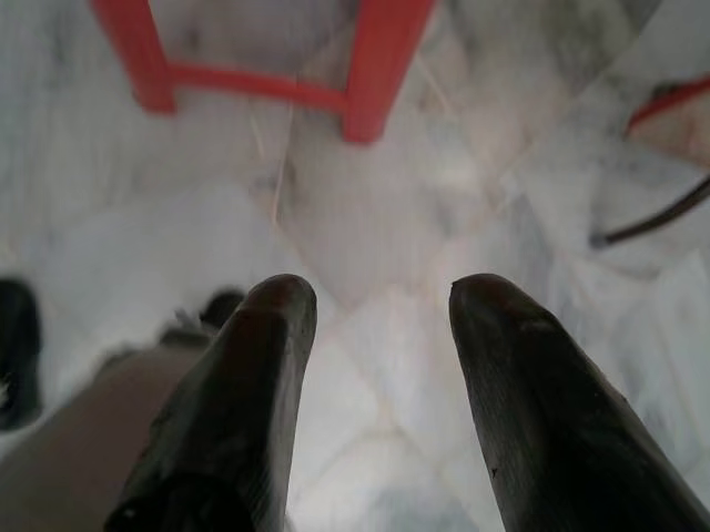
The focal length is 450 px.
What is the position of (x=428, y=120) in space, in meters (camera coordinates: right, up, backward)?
(0.106, 0.196, -0.633)

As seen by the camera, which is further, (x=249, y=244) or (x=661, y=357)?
(x=661, y=357)

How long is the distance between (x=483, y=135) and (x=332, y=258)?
0.28 m

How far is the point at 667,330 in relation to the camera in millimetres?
716

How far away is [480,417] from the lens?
0.08 meters

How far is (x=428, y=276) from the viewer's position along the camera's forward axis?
0.65 meters

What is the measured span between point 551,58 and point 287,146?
400 millimetres

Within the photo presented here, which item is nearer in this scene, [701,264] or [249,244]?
[249,244]

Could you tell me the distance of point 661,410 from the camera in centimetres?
73.2

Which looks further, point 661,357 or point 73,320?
point 661,357

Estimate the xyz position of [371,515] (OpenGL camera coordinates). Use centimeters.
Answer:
(2.7, -39.1, -67.9)

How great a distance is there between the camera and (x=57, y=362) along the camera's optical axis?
1.983ft

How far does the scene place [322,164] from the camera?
2.033 feet

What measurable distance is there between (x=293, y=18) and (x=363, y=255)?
1.083 feet

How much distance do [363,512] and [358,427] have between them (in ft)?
0.45

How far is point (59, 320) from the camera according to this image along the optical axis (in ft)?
1.97

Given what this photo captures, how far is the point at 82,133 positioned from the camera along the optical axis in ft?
1.90

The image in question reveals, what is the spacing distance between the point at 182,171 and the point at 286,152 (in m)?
0.14

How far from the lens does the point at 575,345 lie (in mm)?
68

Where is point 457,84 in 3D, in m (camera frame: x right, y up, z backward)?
(0.147, 0.246, -0.632)

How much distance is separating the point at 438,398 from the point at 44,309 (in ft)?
1.84
